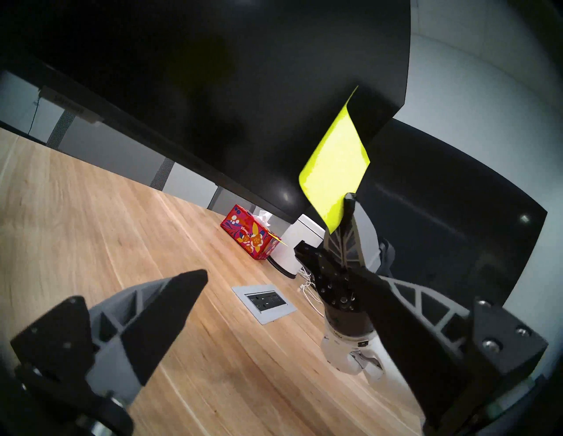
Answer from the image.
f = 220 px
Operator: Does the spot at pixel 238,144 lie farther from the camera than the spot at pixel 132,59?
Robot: yes
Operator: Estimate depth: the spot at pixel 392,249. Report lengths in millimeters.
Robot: around 251 mm
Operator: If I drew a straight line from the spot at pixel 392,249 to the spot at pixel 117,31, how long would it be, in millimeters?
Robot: around 317 mm
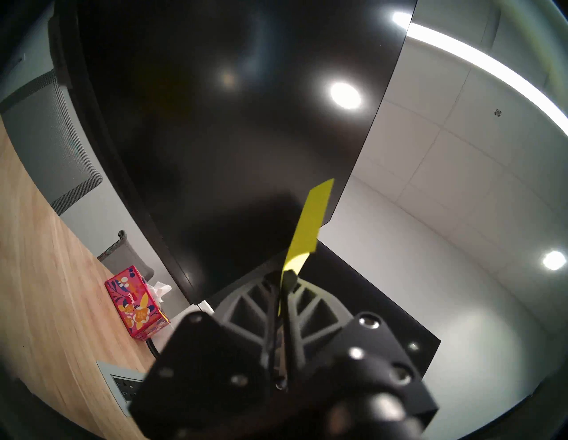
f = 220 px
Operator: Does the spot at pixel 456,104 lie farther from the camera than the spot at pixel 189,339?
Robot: yes
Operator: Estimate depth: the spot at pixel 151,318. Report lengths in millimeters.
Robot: around 643 mm
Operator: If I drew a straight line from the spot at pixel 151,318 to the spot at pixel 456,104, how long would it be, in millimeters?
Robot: around 2217 mm
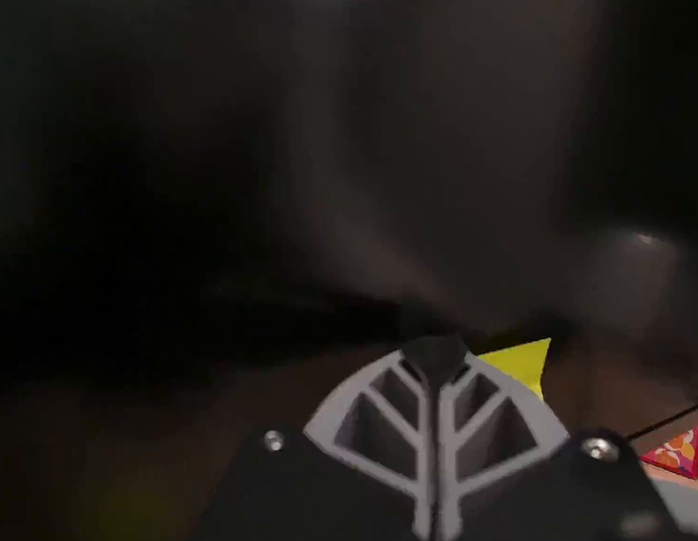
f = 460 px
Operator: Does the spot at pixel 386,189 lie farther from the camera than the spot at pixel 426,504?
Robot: yes
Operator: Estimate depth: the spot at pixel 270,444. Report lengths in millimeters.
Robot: around 82 mm
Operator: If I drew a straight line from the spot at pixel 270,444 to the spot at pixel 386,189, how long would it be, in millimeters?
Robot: around 65 mm
